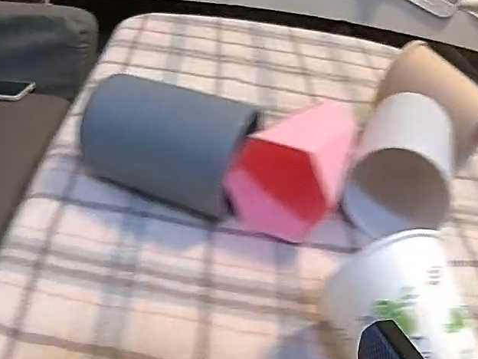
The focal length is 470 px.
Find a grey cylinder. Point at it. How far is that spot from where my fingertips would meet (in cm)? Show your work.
Where the fingertips would meet: pixel (170, 315), depth ≈ 13.1 cm
Grey cylinder: pixel (157, 139), depth ≈ 26.4 cm
Forward = object depth − fingertip depth = 26.4 − 13.1 = 13.3 cm
Right of the fingertips ≈ -0.7 cm
Down from the fingertips ≈ -6.4 cm
Straight-line distance = √(forward² + right² + down²) = √(13.3² + (-0.7)² + (-6.4)²) = 14.8 cm
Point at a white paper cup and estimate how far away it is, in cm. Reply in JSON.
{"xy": [400, 180], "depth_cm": 26.6}
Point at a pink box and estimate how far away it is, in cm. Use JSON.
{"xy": [285, 180], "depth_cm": 26.1}
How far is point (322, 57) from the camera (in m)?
0.512
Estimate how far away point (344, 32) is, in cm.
154.9
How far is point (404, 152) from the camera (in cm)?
24.9
